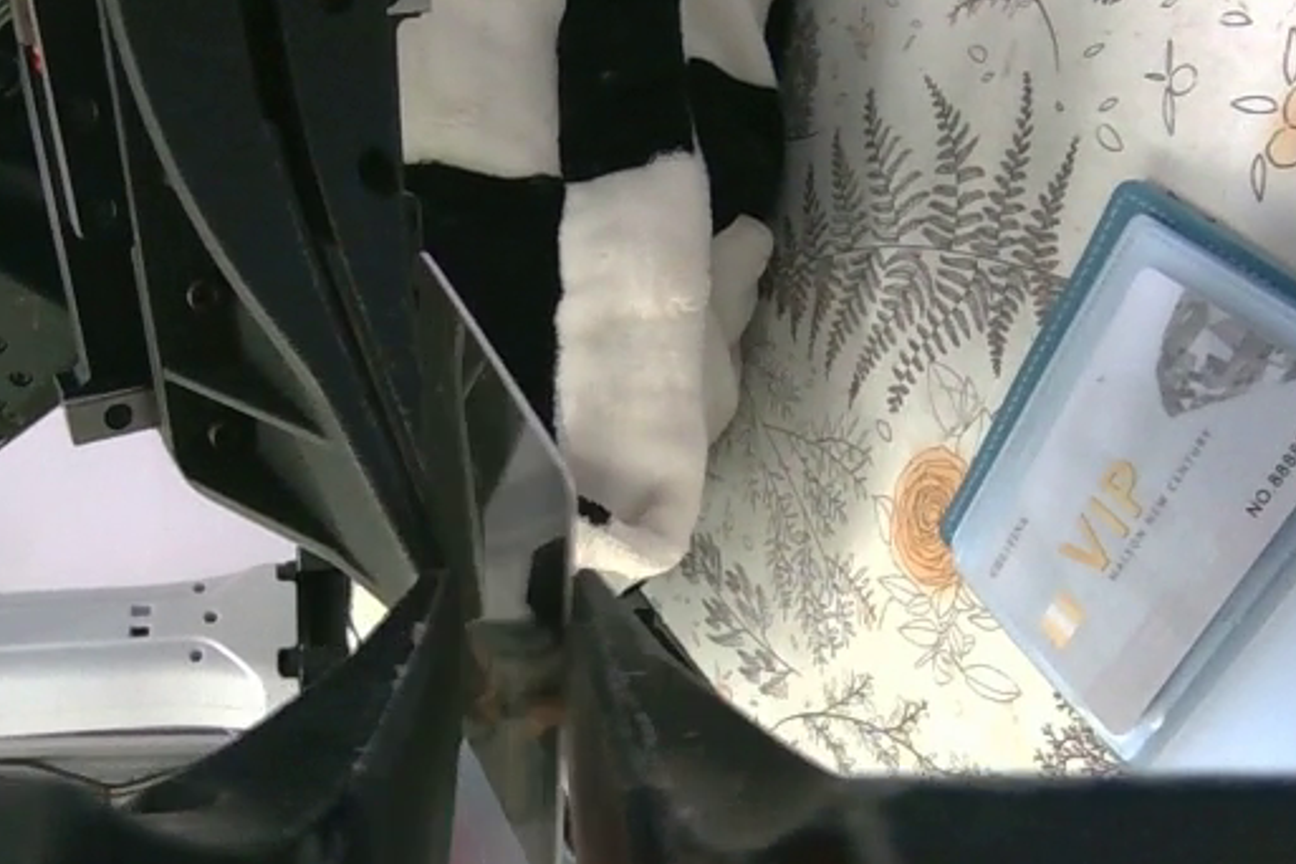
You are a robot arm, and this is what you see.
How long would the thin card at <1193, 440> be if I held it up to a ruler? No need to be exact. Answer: Approx. 8 cm.
